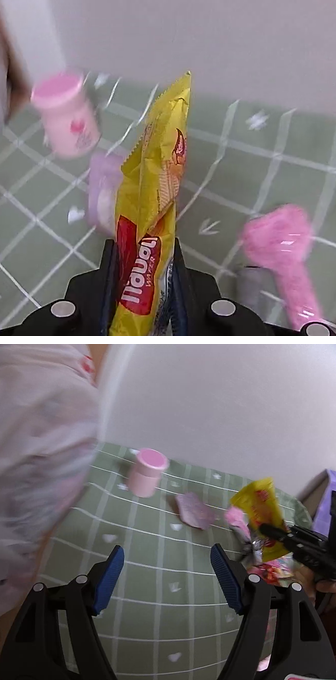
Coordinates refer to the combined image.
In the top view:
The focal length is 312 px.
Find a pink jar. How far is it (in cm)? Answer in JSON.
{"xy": [66, 118], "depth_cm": 26.8}
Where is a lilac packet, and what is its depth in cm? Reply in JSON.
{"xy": [101, 194], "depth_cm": 22.2}
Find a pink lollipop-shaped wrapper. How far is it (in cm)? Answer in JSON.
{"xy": [283, 242], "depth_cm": 19.2}
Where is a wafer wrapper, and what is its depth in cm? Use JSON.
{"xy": [147, 237], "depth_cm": 9.1}
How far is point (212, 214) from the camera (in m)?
0.225
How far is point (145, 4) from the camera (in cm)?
24.9
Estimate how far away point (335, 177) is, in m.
0.185
